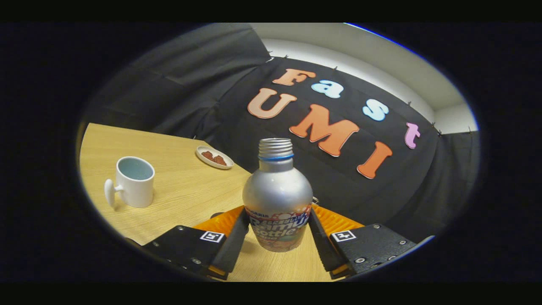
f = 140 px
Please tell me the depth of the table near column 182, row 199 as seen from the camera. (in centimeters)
Around 27.4 cm.
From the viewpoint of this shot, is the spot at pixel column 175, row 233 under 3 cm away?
No
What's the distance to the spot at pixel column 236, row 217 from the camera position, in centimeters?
Roughly 11.5 cm.
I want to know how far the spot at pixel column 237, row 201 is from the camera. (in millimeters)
I'd say 425 mm.
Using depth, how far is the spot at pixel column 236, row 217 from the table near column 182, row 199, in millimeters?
I'd say 258 mm.
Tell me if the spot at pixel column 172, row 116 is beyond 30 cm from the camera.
Yes
